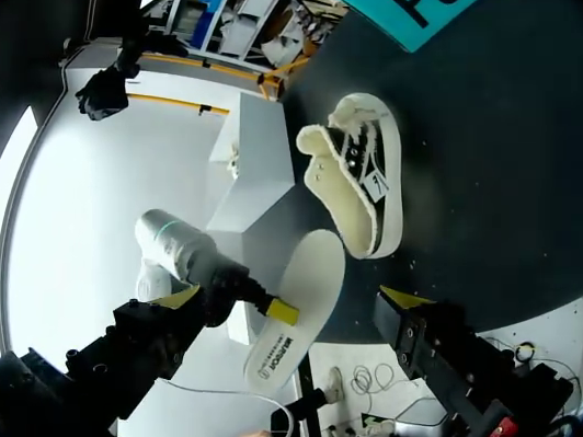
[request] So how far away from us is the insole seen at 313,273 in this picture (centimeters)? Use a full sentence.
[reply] Seen from the camera, the insole seen at 313,273 lies at a depth of 29.7 centimeters.
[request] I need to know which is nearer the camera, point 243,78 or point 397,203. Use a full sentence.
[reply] In the comparison between point 243,78 and point 397,203, the closer to the camera is point 397,203.
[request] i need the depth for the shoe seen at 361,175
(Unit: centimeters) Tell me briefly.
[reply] The depth at the shoe seen at 361,175 is 26.8 centimeters.
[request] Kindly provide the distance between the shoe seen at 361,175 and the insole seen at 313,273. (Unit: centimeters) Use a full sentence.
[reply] Between the shoe seen at 361,175 and the insole seen at 313,273, the distance is 13.8 centimeters.
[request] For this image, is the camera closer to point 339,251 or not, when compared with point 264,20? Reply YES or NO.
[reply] YES
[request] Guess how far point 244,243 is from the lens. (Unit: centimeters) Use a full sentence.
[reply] From the viewpoint of this photo, point 244,243 is 81.3 centimeters away.
